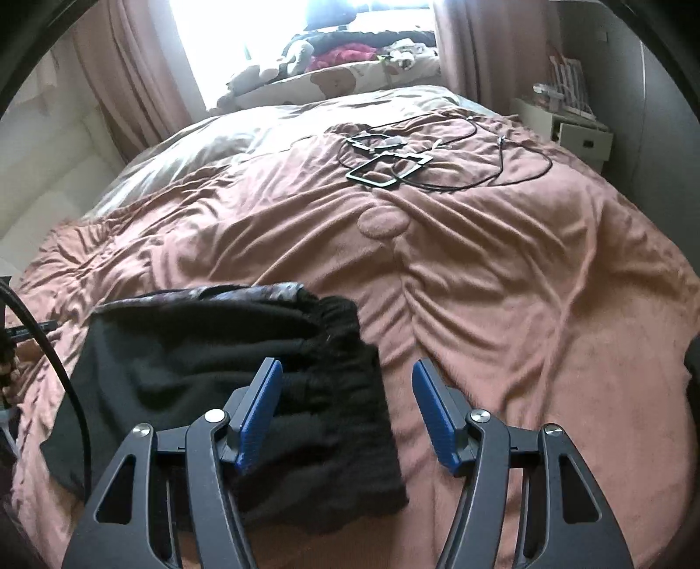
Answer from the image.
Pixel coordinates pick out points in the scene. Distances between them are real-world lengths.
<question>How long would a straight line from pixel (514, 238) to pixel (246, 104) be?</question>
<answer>The real-world distance between pixel (514, 238) and pixel (246, 104) is approximately 135.5 centimetres.</answer>
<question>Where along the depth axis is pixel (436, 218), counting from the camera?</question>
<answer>Along the camera's viewing axis, pixel (436, 218) is 26.1 centimetres out.</answer>
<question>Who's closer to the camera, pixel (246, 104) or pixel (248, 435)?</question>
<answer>Depth-wise, of pixel (246, 104) and pixel (248, 435), the nearer is pixel (248, 435).</answer>
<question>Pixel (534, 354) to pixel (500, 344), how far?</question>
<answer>Pixel (500, 344) lies at a distance from pixel (534, 354) of about 3.2 centimetres.</answer>
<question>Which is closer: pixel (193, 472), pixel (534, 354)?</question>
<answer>In this photo, of pixel (193, 472) and pixel (534, 354), the one closer to the camera is pixel (193, 472).</answer>
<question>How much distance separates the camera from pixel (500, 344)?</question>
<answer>Pixel (500, 344) appears at a camera distance of 19.0 centimetres.</answer>
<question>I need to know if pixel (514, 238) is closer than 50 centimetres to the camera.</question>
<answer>yes</answer>
